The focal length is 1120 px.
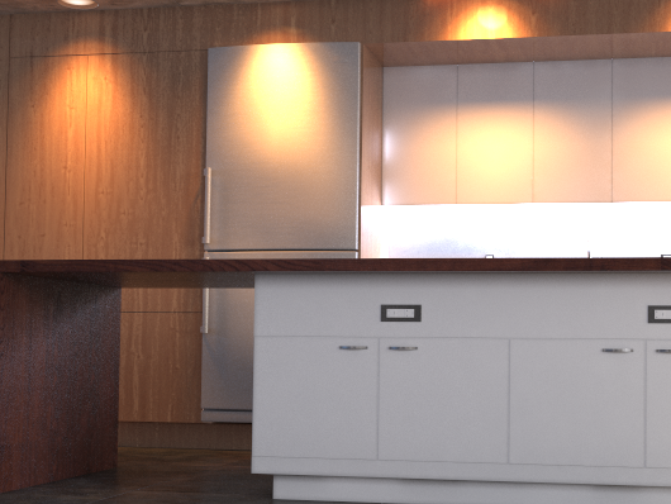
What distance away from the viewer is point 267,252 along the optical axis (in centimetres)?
673

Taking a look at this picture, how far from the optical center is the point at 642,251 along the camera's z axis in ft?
22.9

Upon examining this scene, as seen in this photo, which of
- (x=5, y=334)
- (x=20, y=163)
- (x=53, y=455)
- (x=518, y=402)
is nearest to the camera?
(x=518, y=402)

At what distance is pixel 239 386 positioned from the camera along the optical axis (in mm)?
6701

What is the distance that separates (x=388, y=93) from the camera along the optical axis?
286 inches

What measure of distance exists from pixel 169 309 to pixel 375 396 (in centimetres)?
278

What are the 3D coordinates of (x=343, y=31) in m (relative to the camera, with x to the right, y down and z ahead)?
(0.05, -1.32, 6.80)

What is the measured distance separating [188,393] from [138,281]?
1747 mm

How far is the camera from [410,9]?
671cm

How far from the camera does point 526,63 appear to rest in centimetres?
705

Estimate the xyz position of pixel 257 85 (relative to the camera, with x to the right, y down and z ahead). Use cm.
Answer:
(-46, -100, 684)

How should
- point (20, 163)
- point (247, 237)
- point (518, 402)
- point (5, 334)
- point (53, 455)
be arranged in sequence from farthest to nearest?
point (20, 163), point (247, 237), point (53, 455), point (5, 334), point (518, 402)

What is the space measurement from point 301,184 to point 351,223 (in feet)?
1.25

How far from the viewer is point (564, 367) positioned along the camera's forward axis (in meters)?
4.23

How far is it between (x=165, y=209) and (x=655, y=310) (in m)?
3.64

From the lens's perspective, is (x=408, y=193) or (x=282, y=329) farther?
(x=408, y=193)

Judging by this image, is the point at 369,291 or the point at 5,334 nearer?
the point at 369,291

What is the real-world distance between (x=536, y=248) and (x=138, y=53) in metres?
2.78

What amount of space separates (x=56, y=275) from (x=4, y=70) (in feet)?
9.51

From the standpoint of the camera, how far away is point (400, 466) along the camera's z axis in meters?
4.35

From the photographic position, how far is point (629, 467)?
13.6 ft

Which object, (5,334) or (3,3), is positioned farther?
(3,3)

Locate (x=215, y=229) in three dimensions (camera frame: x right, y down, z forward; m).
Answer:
(-0.72, -0.13, 6.84)
